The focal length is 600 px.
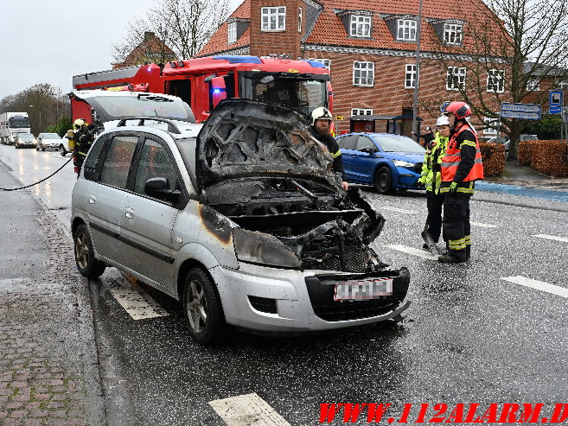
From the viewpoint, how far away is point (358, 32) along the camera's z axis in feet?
142

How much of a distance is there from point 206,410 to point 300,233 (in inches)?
68.6

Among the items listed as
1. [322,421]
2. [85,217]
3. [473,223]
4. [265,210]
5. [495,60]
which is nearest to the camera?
[322,421]

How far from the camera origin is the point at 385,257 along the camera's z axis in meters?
7.75

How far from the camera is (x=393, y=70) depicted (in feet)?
144

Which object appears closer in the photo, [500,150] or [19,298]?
[19,298]

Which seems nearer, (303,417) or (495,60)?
(303,417)

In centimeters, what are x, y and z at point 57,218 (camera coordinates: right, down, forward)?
(-419, 10, 1103)

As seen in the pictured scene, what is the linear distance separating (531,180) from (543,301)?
15734 mm

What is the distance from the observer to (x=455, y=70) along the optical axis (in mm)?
28975

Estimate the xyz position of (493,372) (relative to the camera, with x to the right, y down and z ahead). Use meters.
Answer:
(1.41, 1.08, 4.08)

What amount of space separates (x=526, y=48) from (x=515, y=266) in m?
20.3

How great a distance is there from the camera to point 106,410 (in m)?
3.48

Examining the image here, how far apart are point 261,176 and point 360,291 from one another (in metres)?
1.41

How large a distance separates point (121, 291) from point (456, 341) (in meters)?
3.29

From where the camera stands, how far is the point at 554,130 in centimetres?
3559

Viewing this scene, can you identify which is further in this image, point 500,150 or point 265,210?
point 500,150

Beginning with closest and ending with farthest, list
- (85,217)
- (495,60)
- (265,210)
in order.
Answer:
(265,210) < (85,217) < (495,60)

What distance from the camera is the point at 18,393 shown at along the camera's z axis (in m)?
3.65

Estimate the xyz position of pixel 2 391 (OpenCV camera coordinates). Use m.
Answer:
(-1.74, 1.10, 3.68)

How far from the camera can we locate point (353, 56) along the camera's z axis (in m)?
42.9

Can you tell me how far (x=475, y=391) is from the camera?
381cm

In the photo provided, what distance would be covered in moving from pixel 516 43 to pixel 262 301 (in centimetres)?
2410
